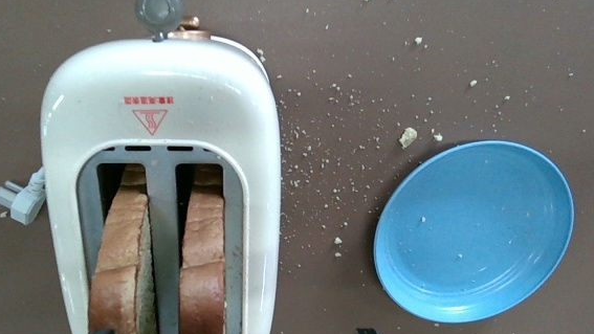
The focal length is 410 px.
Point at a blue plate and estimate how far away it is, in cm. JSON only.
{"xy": [476, 226], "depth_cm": 41.2}
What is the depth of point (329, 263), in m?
0.423
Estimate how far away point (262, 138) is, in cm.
21.2
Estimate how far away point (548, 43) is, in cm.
35.9
